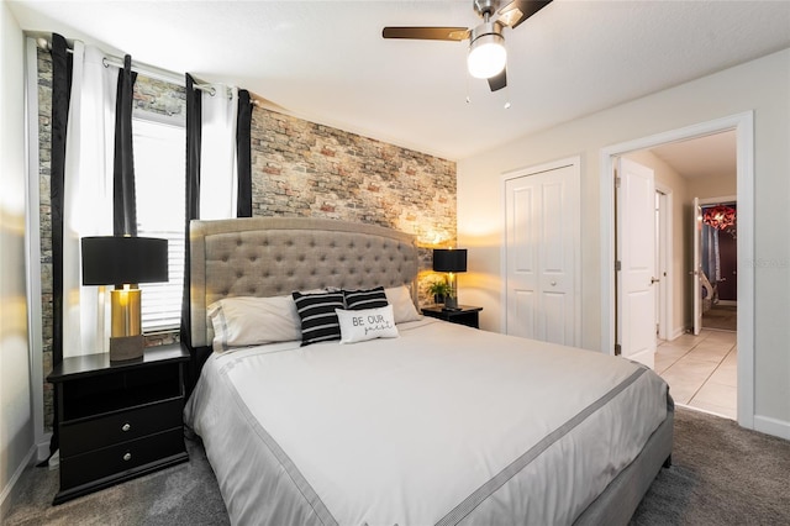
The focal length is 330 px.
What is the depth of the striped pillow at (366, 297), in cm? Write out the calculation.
Edge pixels: (343, 301), (386, 296)
Physical size ≈ 36.8 cm
Apparent size = sqrt((386 - 343)^2 + (301 - 296)^2) = 43 px
Distance = focal length * physical size / apparent size = 330 * 36.8 / 43 = 282.4 cm
